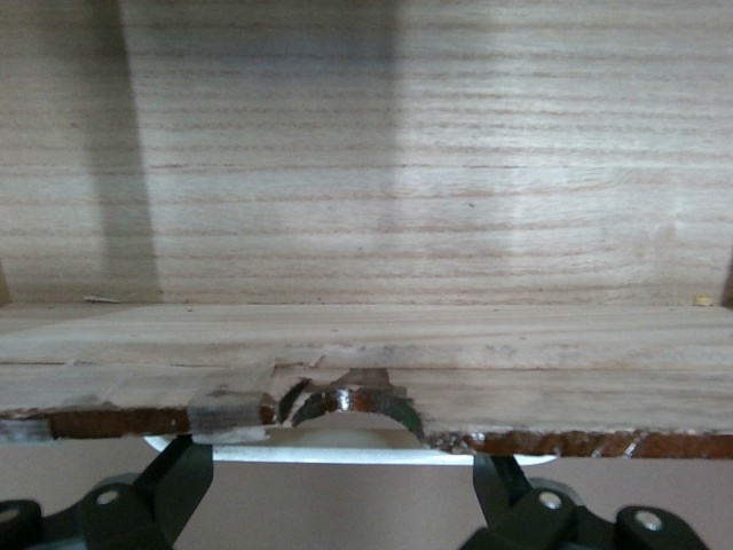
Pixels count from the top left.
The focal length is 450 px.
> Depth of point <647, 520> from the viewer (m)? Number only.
0.094
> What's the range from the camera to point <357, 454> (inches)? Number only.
6.8
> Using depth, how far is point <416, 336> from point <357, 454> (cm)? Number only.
5.4
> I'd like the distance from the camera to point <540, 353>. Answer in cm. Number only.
15.0
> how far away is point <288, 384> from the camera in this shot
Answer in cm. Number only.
13.6
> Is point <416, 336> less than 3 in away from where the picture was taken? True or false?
false
